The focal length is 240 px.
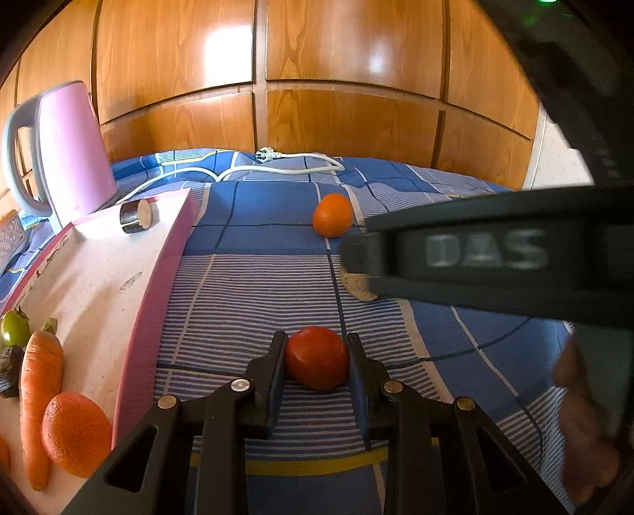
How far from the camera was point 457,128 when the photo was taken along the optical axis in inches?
16.13

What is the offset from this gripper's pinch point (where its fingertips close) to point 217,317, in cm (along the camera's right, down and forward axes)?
(-5.7, -1.0, 0.3)

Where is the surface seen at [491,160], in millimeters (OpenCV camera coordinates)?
(464, -304, 459)

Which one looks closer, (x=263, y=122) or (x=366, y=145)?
(x=263, y=122)

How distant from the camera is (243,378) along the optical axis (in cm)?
8.0

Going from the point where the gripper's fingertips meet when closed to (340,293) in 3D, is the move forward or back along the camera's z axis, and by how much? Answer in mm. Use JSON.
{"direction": "forward", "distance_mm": 26}

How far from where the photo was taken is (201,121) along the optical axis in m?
0.358

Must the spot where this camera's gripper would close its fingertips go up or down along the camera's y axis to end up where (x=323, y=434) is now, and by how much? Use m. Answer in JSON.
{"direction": "down", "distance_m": 0.031}

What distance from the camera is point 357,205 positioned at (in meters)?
0.262

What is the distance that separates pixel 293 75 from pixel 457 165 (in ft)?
1.378

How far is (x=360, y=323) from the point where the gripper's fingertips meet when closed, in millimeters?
28

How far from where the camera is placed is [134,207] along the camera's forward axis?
18.4 cm

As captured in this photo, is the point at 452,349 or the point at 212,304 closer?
the point at 452,349

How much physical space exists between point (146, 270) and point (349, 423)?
17.5cm

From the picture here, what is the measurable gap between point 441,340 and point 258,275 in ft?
0.415

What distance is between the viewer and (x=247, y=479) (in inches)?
2.64

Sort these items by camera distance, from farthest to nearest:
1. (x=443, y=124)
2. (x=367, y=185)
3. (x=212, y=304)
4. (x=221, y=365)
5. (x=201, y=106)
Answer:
1. (x=443, y=124)
2. (x=201, y=106)
3. (x=367, y=185)
4. (x=212, y=304)
5. (x=221, y=365)

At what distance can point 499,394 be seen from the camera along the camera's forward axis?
0.091 metres

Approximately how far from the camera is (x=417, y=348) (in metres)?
0.122

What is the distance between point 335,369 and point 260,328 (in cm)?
5.1

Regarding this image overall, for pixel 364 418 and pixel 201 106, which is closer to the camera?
pixel 364 418

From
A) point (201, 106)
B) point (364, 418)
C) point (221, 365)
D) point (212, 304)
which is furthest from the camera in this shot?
point (201, 106)

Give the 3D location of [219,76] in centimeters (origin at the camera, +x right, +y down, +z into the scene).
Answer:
(-17.4, -36.5, 30.7)

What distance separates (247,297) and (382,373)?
0.096m

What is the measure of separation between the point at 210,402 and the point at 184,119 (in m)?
0.495

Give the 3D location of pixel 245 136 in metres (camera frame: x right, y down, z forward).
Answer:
(-0.131, -0.266, 0.397)

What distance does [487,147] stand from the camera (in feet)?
1.429
